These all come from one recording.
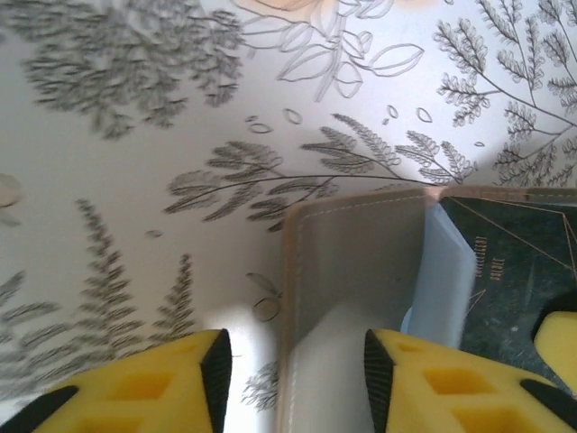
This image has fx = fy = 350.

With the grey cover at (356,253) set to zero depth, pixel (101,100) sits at -3.2 centimeters.
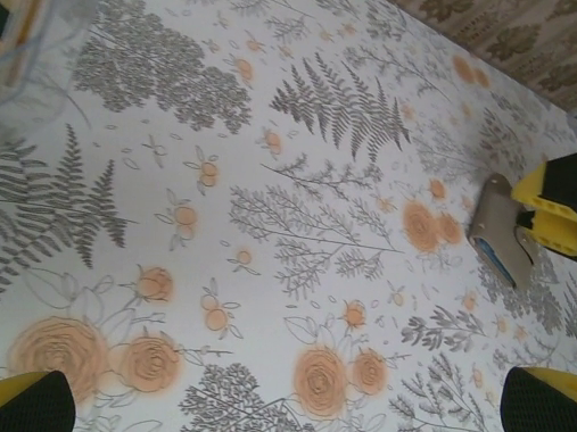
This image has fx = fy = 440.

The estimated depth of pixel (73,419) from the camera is 9.4 centimeters.
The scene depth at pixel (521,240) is 45.1 centimeters.
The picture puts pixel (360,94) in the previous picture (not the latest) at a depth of 10.6 centimeters.
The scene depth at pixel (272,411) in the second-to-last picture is 11.7 centimeters.
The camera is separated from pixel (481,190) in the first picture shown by 13.5 centimeters.
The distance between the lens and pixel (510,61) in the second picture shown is 65.3 centimeters.
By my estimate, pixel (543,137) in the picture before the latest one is 14.3 centimeters from the camera.
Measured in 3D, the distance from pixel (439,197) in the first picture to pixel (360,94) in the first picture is 4.8 centimeters.
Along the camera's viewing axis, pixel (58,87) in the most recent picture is 20.5 centimeters out.
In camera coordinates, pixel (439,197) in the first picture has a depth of 12.6 centimeters.
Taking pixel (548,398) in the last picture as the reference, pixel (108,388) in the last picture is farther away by 12.1 centimeters.
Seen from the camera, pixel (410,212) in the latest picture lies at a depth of 38.1 centimeters.
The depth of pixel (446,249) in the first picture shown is 11.0 centimeters.
